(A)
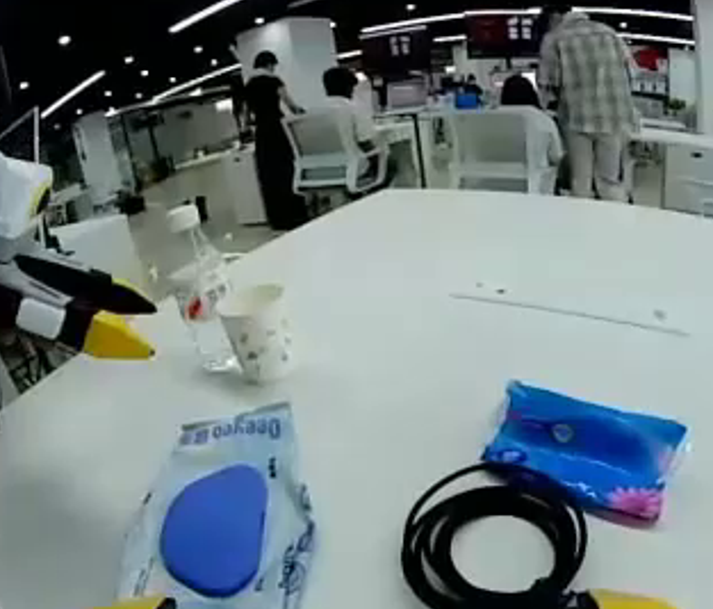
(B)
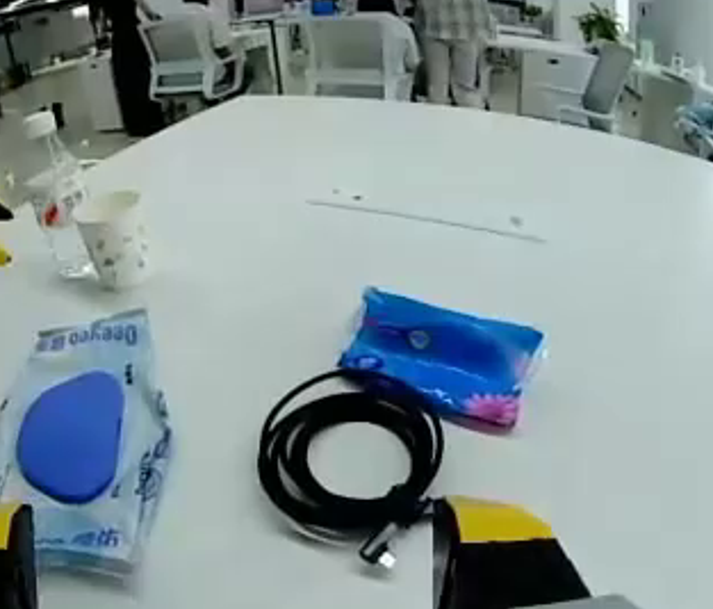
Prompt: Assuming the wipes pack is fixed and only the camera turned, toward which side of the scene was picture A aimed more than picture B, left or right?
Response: left

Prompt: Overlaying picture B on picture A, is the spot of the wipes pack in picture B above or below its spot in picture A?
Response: above

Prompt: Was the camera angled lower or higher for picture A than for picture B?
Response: higher

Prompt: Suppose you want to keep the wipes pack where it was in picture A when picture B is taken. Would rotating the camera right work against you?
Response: yes

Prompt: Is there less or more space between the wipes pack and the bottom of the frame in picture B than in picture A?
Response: more

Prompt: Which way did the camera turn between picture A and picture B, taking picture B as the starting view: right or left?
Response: left

